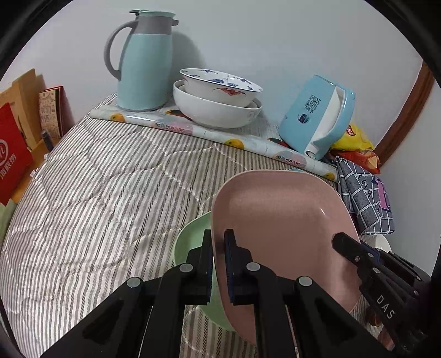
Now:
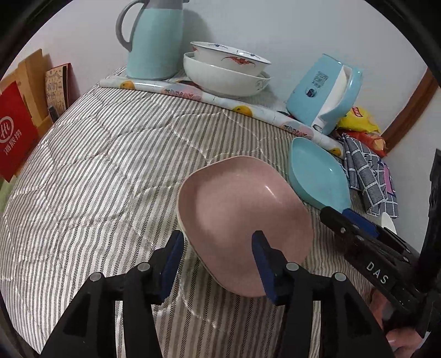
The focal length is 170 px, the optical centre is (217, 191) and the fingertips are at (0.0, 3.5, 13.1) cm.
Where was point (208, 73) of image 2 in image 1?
[198, 107]
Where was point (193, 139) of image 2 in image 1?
[185, 180]
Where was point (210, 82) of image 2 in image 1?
[201, 115]
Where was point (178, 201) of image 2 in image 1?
[174, 247]
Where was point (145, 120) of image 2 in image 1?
[136, 159]
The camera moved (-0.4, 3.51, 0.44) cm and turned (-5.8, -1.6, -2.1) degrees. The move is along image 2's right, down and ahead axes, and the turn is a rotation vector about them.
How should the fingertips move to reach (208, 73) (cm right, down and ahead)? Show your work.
In image 1: (198, 107)
Lens distortion: too large to triangulate
Depth ≈ 24.6 cm
Right of the camera ≈ -1.6 cm
Down from the camera ≈ -20.8 cm
Offset = (right, down, depth) − fingertips = (-1.6, -20.8, 24.6) − (0.0, 3.5, 13.1) = (-1.6, -24.3, 11.5) cm
Between the fingers? no
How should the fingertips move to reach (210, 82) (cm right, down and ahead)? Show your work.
In image 1: (201, 115)
Lens distortion: too large to triangulate
Depth ≈ 26.3 cm
Right of the camera ≈ -1.2 cm
Down from the camera ≈ -20.0 cm
Offset = (right, down, depth) − fingertips = (-1.2, -20.0, 26.3) − (0.0, 3.5, 13.1) = (-1.2, -23.5, 13.2) cm
Between the fingers? no
